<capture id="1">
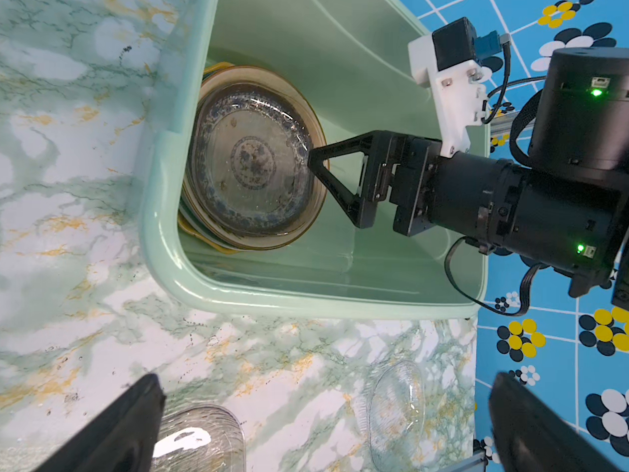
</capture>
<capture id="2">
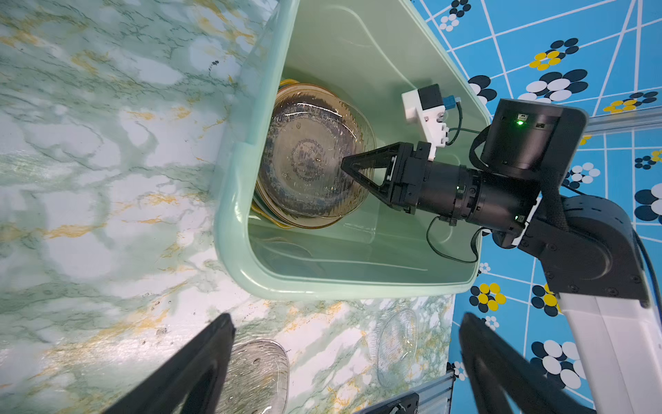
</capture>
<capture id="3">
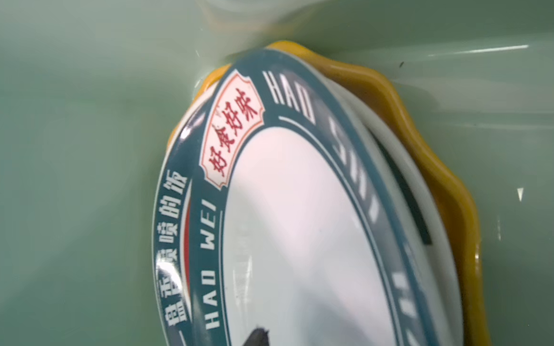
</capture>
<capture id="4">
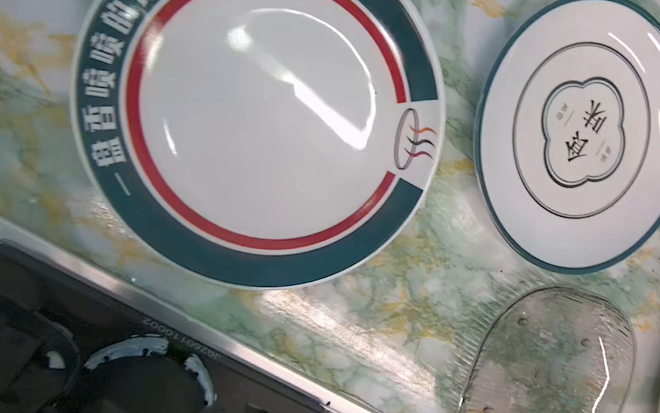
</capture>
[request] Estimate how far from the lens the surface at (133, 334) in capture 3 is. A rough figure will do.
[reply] The camera is 22 centimeters from the surface at (133, 334) in capture 3.
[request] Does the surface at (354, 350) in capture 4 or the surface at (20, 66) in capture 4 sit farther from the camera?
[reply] The farther one is the surface at (354, 350) in capture 4.
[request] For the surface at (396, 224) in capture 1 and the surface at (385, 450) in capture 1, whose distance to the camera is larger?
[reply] The surface at (385, 450) in capture 1 is deeper.
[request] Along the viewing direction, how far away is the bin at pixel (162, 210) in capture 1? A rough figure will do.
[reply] The camera is 16 centimeters from the bin at pixel (162, 210) in capture 1.
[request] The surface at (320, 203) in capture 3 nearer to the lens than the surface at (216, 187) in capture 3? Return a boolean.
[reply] true
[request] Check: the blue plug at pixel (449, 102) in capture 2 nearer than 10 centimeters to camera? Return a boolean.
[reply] false
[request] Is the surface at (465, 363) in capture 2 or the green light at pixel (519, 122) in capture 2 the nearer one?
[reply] Going with the surface at (465, 363) in capture 2.
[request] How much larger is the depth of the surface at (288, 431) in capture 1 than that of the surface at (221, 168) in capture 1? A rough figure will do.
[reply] Roughly 11 centimeters.
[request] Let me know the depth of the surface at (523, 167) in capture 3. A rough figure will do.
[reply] Close to 10 centimeters.
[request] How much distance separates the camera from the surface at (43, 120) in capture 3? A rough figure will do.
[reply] Maybe 18 centimeters.
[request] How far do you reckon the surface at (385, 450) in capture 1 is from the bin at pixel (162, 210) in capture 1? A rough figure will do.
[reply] Roughly 55 centimeters in a straight line.
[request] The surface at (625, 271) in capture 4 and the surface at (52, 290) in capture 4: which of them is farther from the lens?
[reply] The surface at (625, 271) in capture 4 is farther.
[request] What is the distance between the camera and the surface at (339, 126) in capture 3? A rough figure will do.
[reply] Estimated at 7 centimeters.
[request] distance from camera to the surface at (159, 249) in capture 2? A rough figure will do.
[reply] Roughly 25 centimeters from the viewpoint.
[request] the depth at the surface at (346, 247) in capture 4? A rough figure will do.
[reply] Approximately 27 centimeters.
